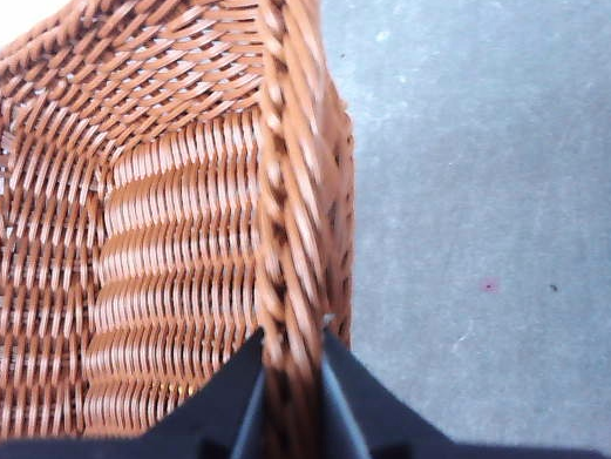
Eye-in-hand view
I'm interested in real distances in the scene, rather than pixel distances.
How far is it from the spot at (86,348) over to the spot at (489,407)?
22.0 cm
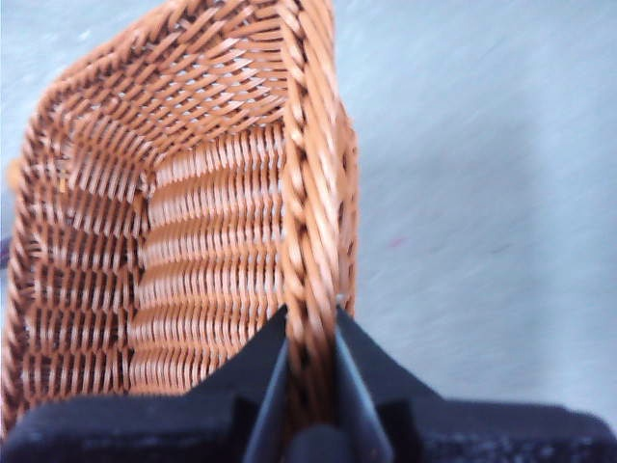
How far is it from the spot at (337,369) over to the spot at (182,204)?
16.9 cm
